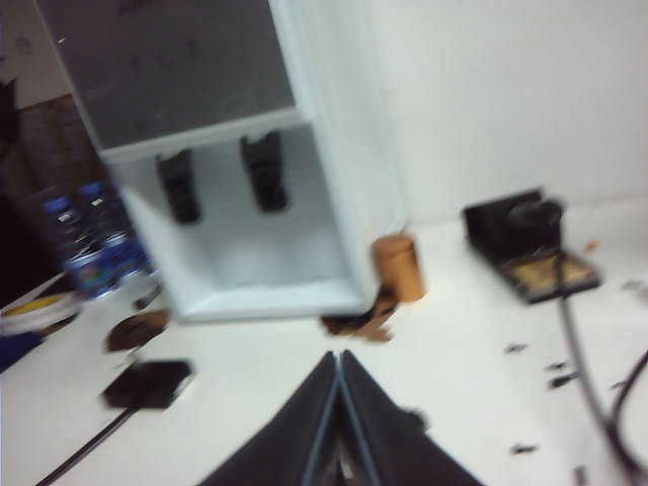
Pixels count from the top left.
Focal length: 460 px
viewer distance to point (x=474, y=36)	54.4 cm
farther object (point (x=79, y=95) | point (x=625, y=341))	point (x=79, y=95)
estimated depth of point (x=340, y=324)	46.1 cm
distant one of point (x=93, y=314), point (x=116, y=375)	point (x=93, y=314)
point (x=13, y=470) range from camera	39.4 cm
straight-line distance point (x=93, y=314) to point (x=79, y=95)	35.3 cm
